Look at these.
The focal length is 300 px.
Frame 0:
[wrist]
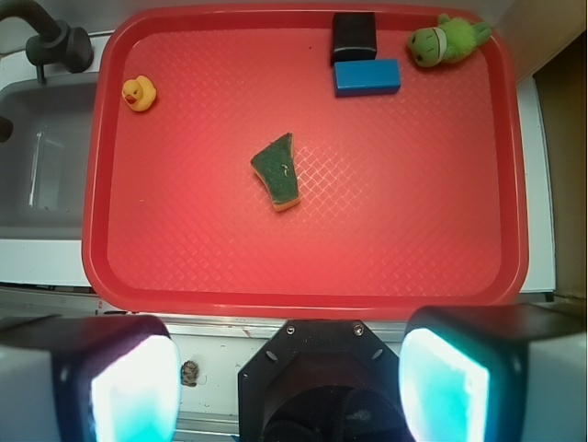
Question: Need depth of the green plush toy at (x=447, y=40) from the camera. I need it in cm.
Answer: 26.2

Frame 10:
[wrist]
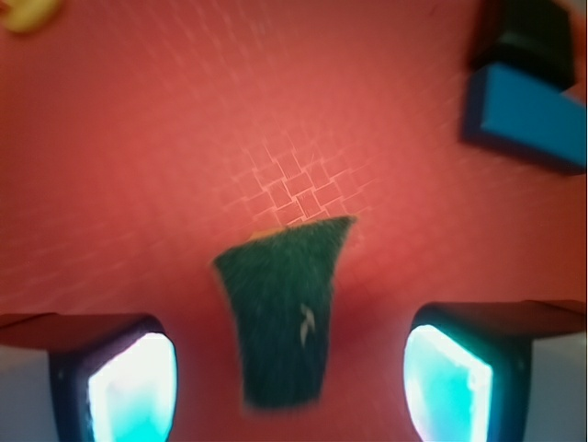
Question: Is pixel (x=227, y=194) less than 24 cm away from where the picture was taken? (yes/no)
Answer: Yes.

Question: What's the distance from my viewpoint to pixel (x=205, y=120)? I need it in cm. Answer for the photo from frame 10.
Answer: 11.8

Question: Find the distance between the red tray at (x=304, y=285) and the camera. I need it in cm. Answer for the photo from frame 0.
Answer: 27.8

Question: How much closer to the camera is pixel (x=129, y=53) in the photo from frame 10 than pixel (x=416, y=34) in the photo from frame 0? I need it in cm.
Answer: 15.4

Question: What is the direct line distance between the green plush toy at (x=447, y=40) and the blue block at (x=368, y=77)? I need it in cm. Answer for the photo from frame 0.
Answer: 8.0

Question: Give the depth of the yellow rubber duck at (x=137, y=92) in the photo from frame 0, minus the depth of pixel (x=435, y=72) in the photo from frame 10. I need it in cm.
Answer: 15.8

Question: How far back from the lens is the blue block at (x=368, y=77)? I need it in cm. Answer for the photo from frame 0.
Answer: 27.7

